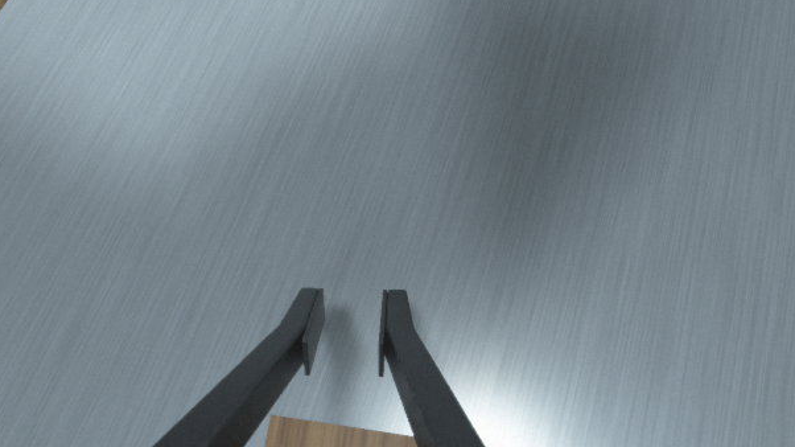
### Looking down from my wrist, is the spot at (37,122) off to my left? True or false?
true

### How much should the hand move in the plane at right angles to the fingers to point right at the spot at (477,110)?
4.3 centimetres to the right / 5.1 centimetres up

### Should the arm shift up or down, in the image from its camera, to be aimed at the spot at (37,122)?
up

### The gripper should point straight at the spot at (660,253). How far must it move in each in-plane direction?
9.8 centimetres to the right / 1.3 centimetres up

### What is the depth gap between the gripper fingertips and the spot at (37,122), along the approach direction only?
7.8 centimetres

### How far in front of the tool tip does the spot at (660,253) sit along the tool axis, ignoring sideways offset?
1.1 centimetres

